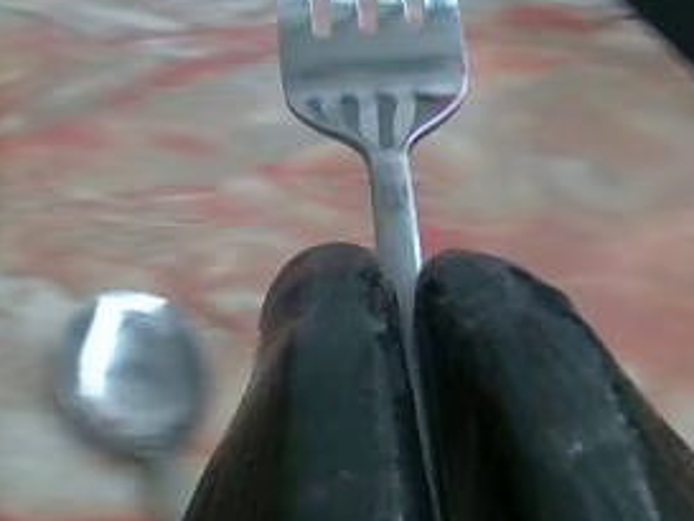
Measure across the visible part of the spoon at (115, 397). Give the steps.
Physical size ≈ 3.9 cm
Edges: (56, 386), (198, 414)
Apparent size = √((198 - 56)² + (414 - 386)²) = 145 px
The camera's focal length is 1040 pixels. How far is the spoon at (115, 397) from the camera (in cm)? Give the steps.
Distance = focal length · physical size / apparent size = 1040 · 3.9 / 145 = 28.0 cm
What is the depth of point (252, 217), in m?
0.379
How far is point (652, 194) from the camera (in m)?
0.404
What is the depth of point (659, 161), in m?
0.429
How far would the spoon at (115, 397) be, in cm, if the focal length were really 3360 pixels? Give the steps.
Distance = focal length · physical size / apparent size = 3360 · 3.9 / 145 = 90.4 cm
